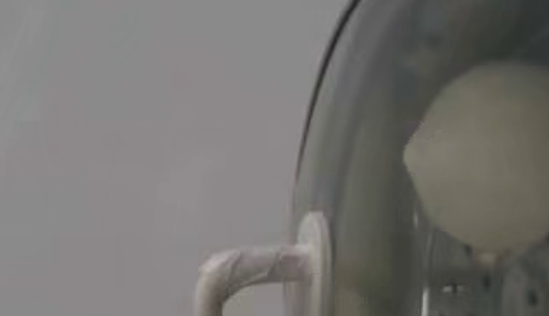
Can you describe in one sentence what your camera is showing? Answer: A curved, see-through container with a pale handle on its side and a rounded, cream-coloured object visible on the right, against a plain grey background.
Compare the point at column 280, row 194 with the smooth cream-white domed baozi located at column 494, row 156: which one is closer to the camera? Answer: The smooth cream-white domed baozi located at column 494, row 156
How far would I have to move to get from the point at column 142, row 152 to the point at column 280, row 194 in a straight line, in mm? Answer: 140 mm
How distant is the point at column 144, row 230 from the smooth cream-white domed baozi located at column 494, row 156, in mm? Answer: 385 mm
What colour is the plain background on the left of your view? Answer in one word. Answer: Grey
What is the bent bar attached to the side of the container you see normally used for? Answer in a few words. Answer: Gripping and lifting or moving it
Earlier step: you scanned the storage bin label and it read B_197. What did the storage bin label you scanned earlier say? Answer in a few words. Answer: It read B_197
Estimate how far from the lens the point at column 142, row 152 is. (in mm) Answer: 542 mm
